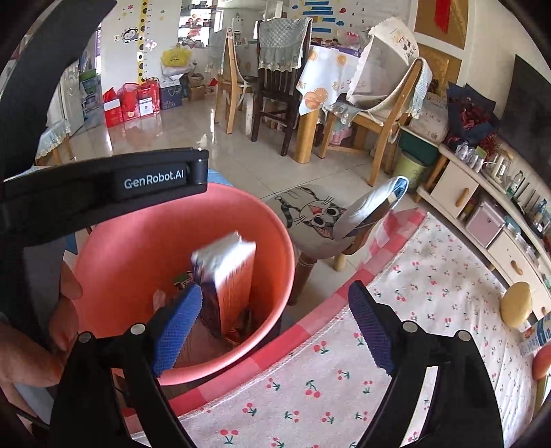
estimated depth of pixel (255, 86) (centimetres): 131.7
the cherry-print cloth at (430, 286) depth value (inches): 9.1
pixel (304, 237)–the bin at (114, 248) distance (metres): 0.422
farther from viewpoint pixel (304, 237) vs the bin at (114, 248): pixel (304, 237)
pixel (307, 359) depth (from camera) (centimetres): 16.2
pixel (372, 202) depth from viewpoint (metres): 0.343
